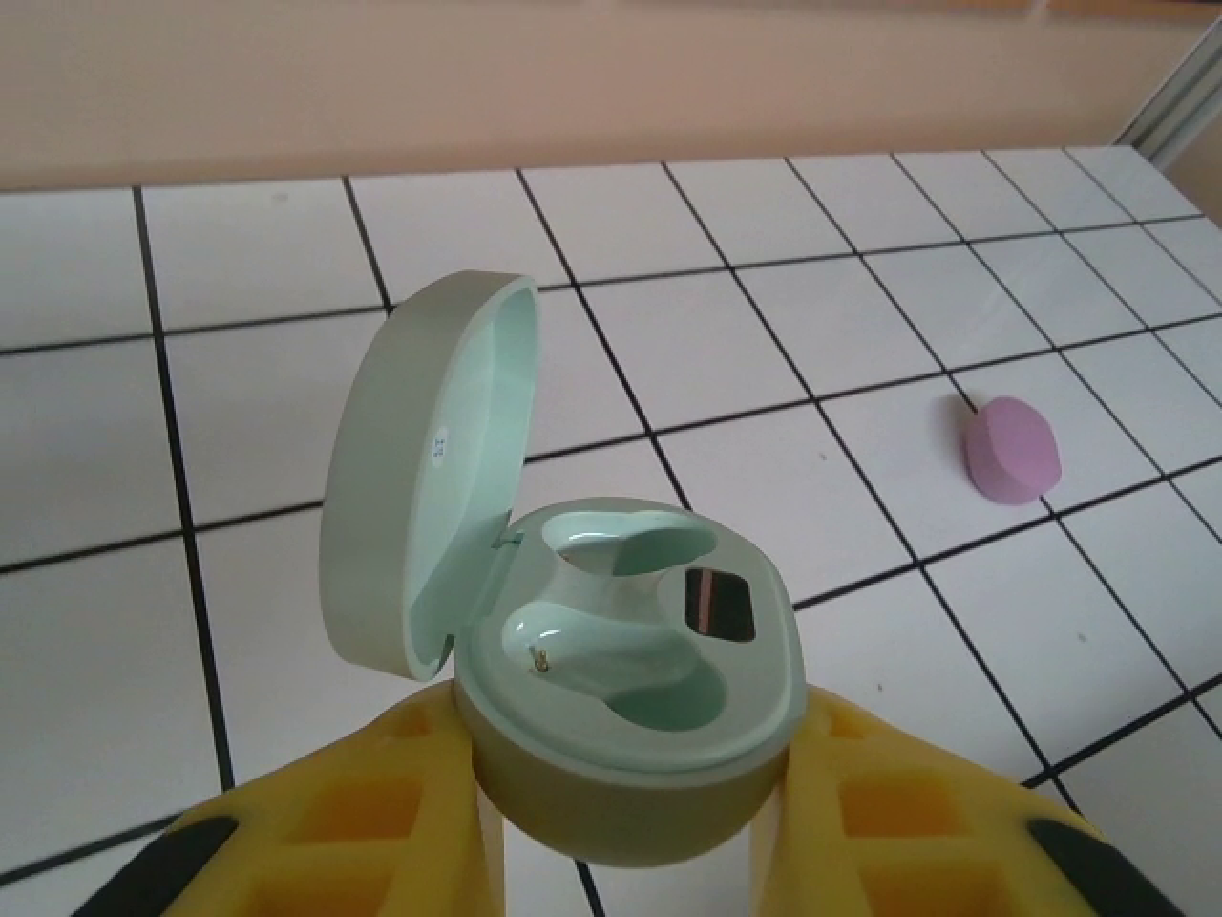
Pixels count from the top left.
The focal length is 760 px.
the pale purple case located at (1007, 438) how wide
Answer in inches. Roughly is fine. 2in
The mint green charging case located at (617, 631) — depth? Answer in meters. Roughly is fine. 0.09m
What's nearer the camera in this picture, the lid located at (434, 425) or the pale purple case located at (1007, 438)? The lid
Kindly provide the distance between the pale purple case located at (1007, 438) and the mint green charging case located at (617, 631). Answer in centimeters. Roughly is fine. 36cm
